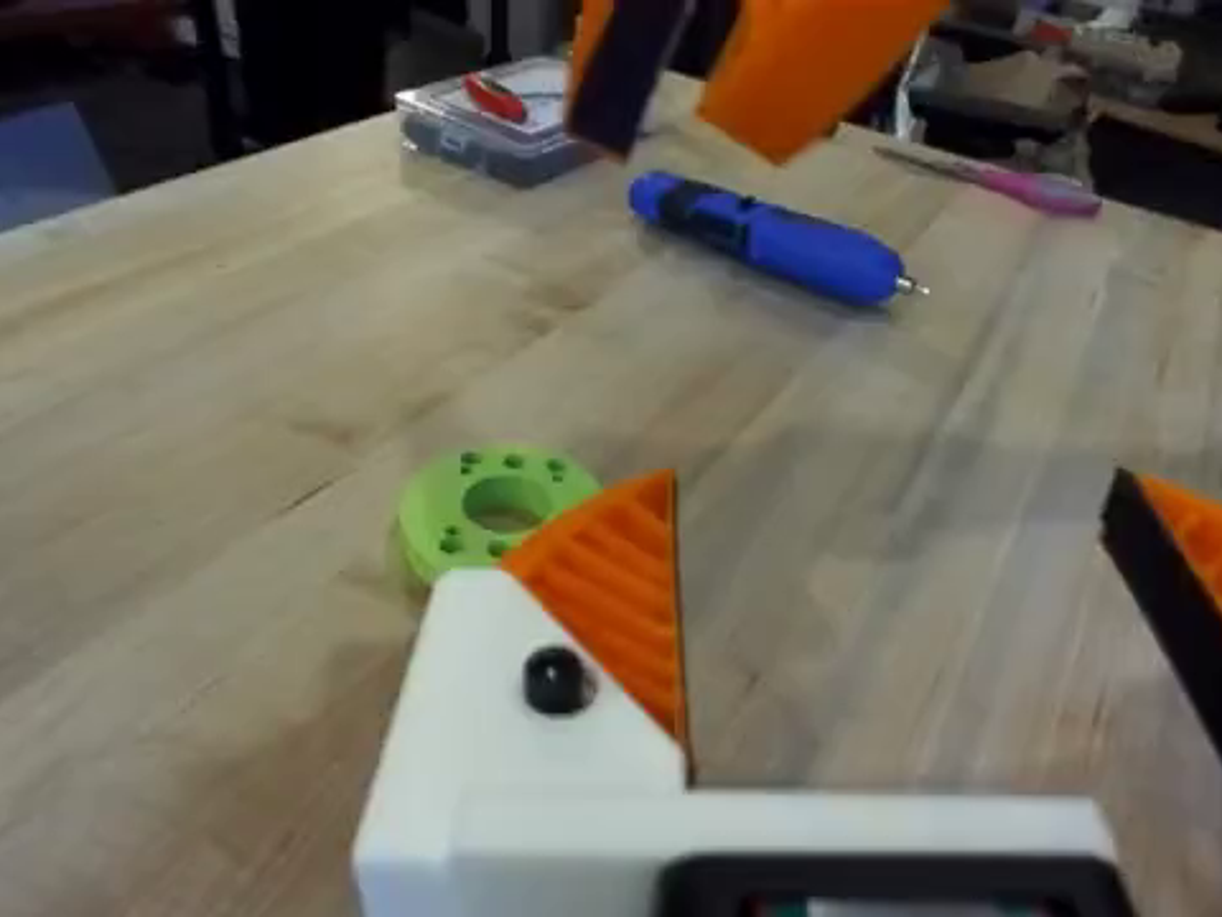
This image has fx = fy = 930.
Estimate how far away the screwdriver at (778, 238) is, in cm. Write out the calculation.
Actual span ≈ 4.3 cm
Edges: (768, 271), (788, 211)
Span in pixels = √((788 - 768)² + (271 - 211)²) = 63 px
Distance from the camera = focal length · actual span / span in pixels = 930 · 4.3 / 63 = 63.5 cm
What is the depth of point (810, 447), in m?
0.497
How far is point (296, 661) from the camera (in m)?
0.344
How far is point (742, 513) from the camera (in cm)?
44.5
